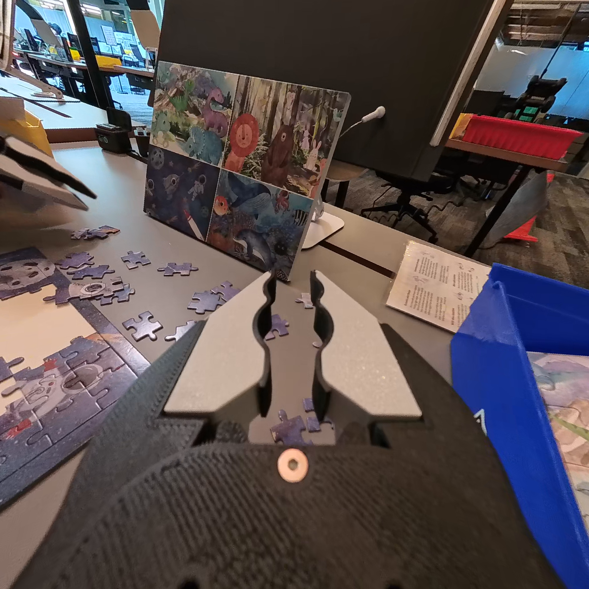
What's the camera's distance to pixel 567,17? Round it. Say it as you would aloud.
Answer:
Thirteen feet.
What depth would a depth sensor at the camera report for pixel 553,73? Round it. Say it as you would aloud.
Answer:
Fourteen feet.
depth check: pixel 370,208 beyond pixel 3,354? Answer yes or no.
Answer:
Yes.
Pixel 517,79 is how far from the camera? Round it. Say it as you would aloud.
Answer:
Fourteen feet.
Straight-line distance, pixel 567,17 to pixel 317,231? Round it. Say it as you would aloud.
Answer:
Twenty-two feet.
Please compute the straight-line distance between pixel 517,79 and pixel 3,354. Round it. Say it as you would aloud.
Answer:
Twenty-two feet.
